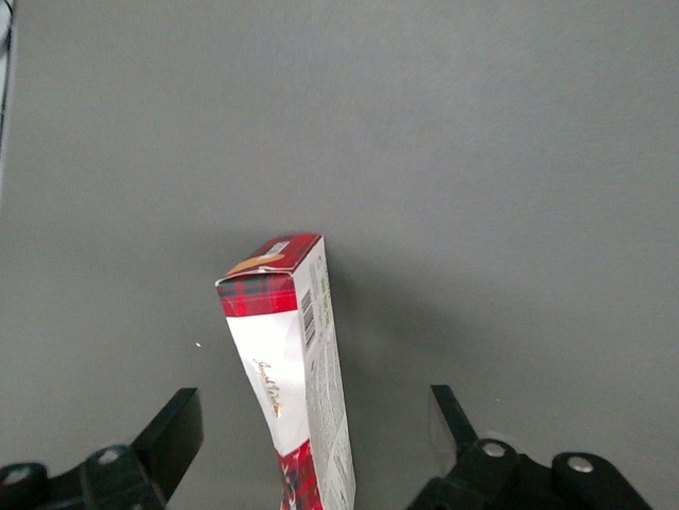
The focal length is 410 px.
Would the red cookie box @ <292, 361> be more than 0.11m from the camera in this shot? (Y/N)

Y

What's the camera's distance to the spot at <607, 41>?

About 0.250m

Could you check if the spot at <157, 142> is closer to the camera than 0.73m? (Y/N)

Y

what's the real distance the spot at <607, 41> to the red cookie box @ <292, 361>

About 0.268m

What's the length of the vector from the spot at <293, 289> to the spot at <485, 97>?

About 0.178m

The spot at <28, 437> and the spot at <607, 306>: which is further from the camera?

The spot at <28, 437>

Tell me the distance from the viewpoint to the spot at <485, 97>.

About 0.267m

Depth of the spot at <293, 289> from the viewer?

About 0.211m

